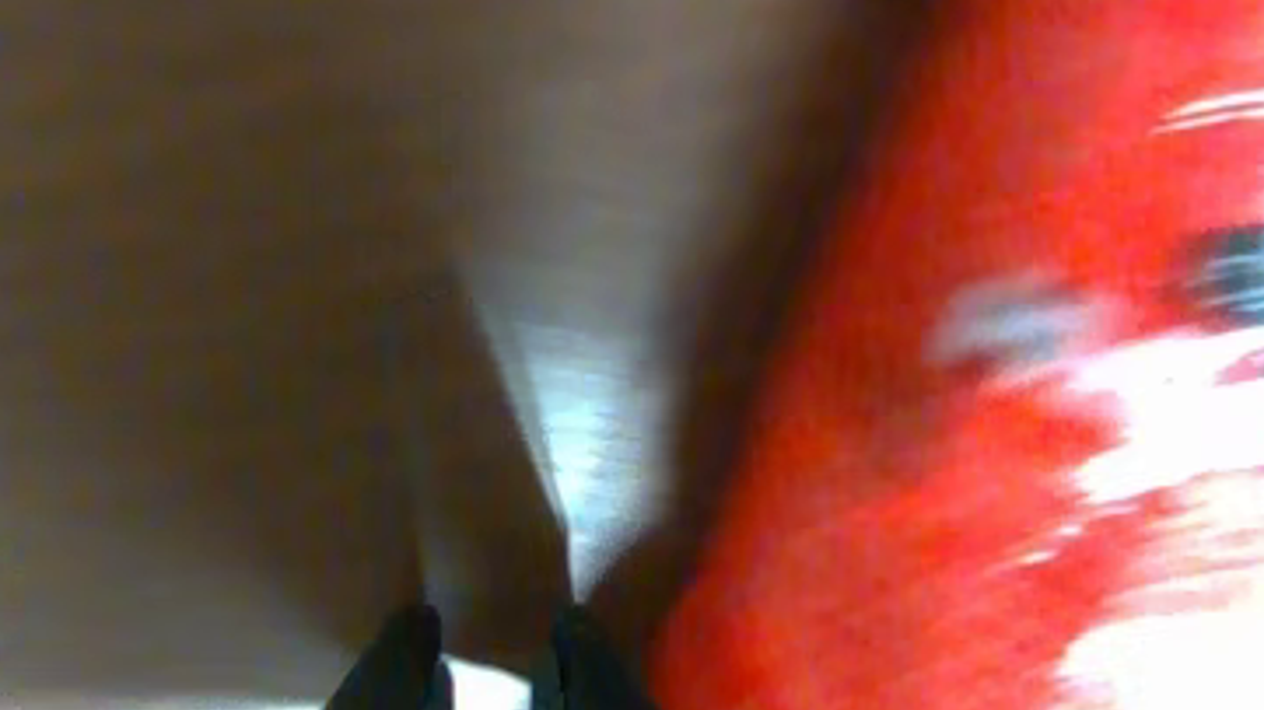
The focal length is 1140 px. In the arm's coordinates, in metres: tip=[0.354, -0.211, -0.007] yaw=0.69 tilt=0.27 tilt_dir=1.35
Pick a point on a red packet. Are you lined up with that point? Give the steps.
Red packet: pixel (1129, 627)
Going straight down, the gripper lands at: (469, 666)
Offset right in the image ≈ 0.049 m
Offset up in the image ≈ 0.008 m
Image right, in the arm's axes = (cos(yaw), sin(yaw)) = (cos(0.69), sin(0.69)) = (0.771, 0.637)
Image up, in the arm's axes = (-sin(yaw), cos(yaw)) = (-0.637, 0.771)
Move = offset right × image right + offset up × image up = 0.049 × (0.771, 0.637) + 0.008 × (-0.637, 0.771) = (0.033, 0.037) m
Goal = tip + move = (0.354, -0.211) + (0.033, 0.037) = (0.387, -0.174) m
Length of the move = √(0.033² + 0.037²) = 0.050 m
Lined up (within 0.02 m)? 0.050 ≥ 0.02, so no
